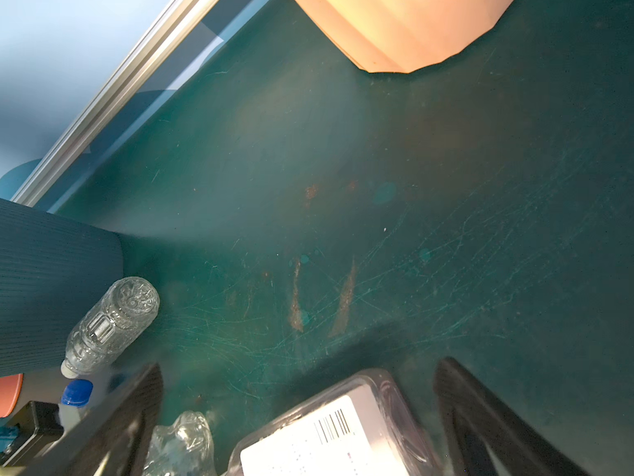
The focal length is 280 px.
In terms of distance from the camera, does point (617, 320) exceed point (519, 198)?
no
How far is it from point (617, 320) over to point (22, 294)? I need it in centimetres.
50.1 cm
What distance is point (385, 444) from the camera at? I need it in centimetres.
15.9 cm
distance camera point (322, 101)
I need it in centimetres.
27.5 cm
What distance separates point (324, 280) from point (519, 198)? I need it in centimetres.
14.1 cm
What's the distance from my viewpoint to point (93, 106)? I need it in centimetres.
37.2 cm
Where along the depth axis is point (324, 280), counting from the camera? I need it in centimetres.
23.6 cm
